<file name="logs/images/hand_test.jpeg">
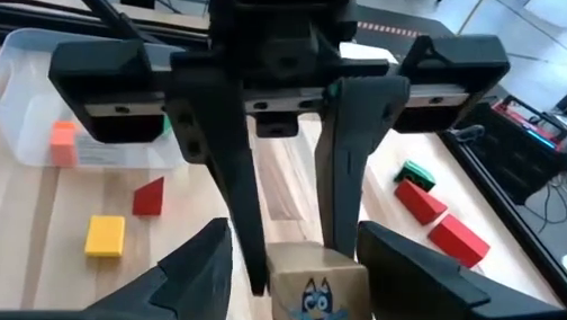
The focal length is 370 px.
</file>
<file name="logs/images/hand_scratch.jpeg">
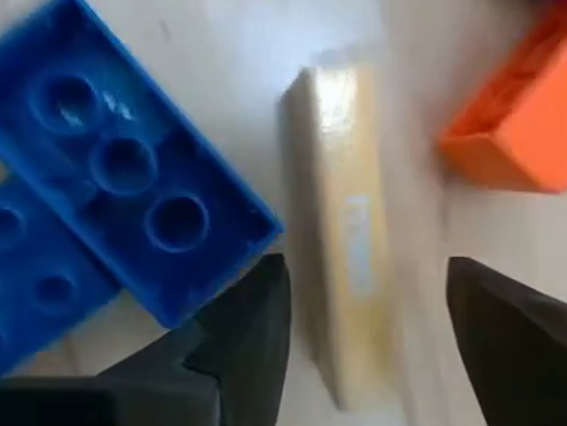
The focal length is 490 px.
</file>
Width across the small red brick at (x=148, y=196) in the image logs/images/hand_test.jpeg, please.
~0.030 m
